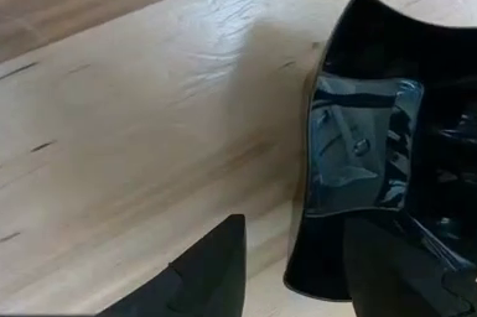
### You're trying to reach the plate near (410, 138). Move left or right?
right

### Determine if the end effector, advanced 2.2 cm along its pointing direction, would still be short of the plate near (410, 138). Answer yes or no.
Yes

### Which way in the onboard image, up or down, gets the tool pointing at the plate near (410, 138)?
up

